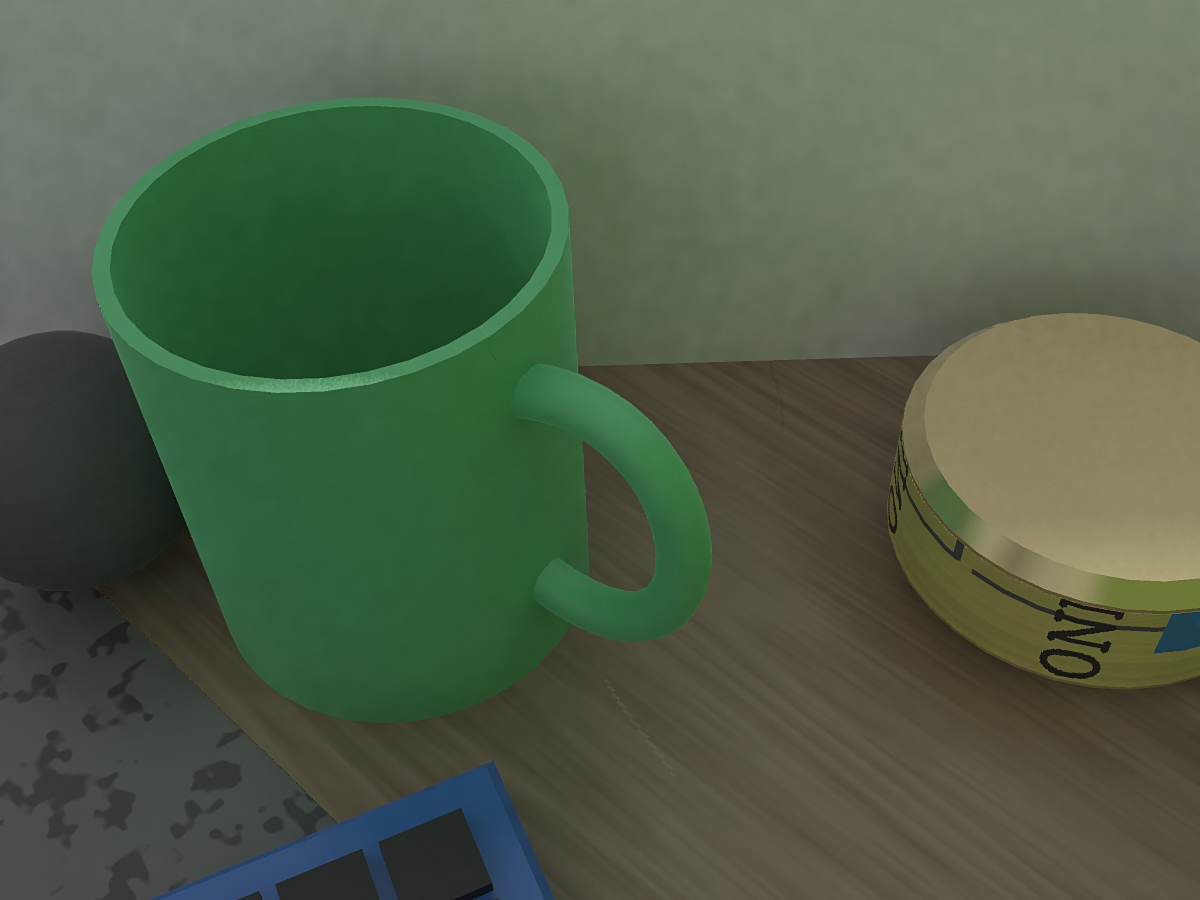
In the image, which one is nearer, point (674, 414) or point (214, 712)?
point (214, 712)

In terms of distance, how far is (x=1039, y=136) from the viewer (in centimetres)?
29.9

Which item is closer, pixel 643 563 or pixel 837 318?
pixel 643 563

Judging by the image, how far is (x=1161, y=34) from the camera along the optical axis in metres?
0.281

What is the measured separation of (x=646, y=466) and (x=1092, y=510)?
3.98 inches

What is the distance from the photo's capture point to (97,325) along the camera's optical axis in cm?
33.7

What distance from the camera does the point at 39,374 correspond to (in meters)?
0.270

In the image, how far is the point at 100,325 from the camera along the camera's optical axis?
1.105 ft

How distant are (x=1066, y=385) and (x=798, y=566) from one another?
70mm

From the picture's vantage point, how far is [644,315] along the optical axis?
1.104 feet

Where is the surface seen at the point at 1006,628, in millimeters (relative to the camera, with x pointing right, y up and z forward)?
(83, -36, 271)

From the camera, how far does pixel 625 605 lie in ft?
0.840

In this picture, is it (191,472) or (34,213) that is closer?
(191,472)

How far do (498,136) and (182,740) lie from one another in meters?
0.139

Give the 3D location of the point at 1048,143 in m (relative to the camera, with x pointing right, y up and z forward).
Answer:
(0.101, 0.069, 0.300)

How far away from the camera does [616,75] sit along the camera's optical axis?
0.287 meters

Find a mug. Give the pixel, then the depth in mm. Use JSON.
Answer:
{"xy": [402, 471], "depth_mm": 224}

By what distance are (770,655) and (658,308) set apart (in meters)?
0.096
